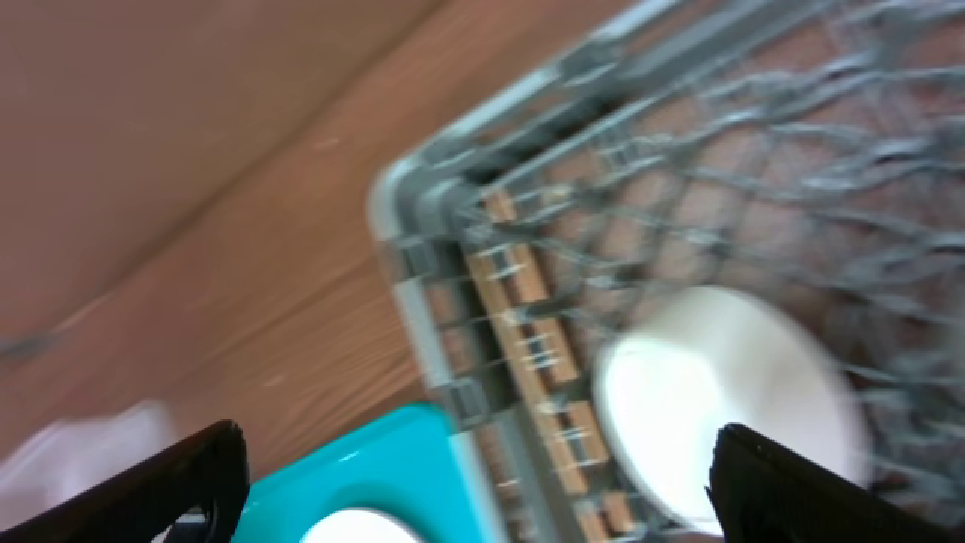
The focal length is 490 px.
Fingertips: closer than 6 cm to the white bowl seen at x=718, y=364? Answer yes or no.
No.
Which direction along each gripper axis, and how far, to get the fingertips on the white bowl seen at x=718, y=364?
The hand-frame displacement from the fingertips to the white bowl seen at x=718, y=364 is 97 mm right, 46 mm down and 93 mm forward.
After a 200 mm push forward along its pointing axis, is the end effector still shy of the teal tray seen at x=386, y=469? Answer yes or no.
Yes.
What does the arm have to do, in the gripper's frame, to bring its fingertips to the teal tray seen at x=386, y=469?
The TCP reaches the teal tray seen at x=386, y=469 after a tool-frame translation of 82 mm left, 269 mm down and 247 mm forward.
